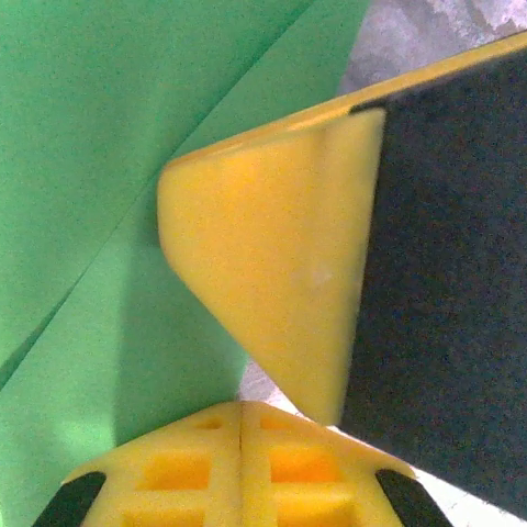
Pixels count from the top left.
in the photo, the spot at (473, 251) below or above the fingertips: Above
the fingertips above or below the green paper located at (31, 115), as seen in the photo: Below
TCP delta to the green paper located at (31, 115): Left by 0.028m / up by 0.065m / back by 0.008m
